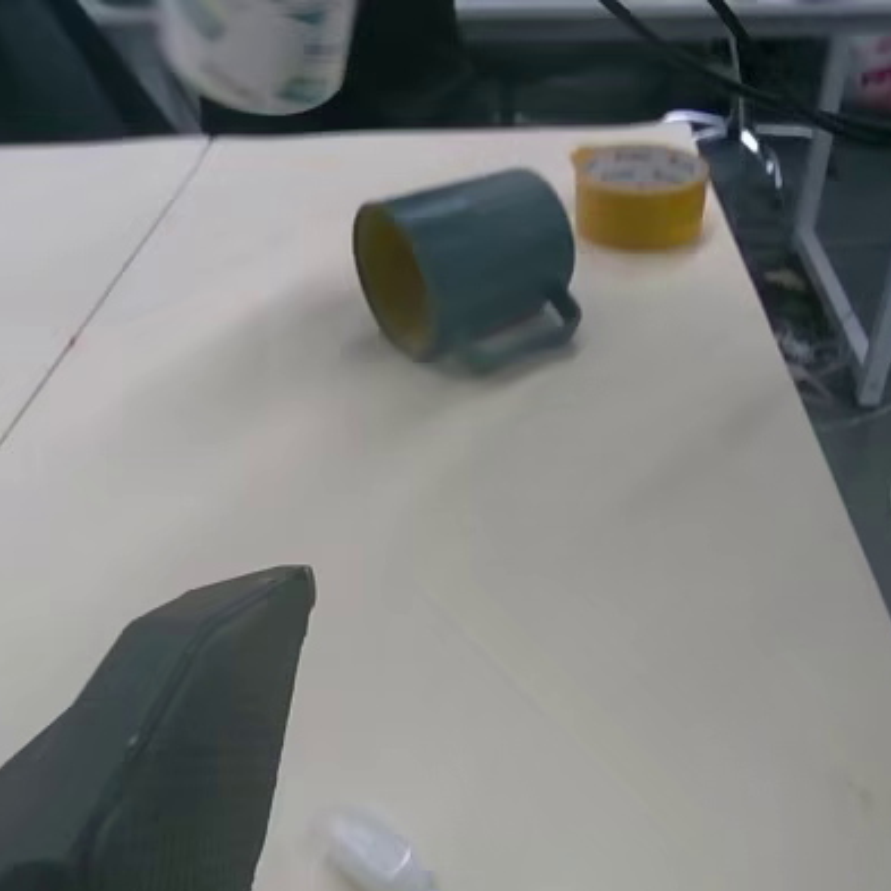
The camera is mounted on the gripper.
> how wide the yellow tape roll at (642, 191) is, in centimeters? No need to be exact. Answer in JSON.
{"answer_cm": 8}
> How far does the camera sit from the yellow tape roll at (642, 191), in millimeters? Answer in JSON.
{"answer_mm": 570}
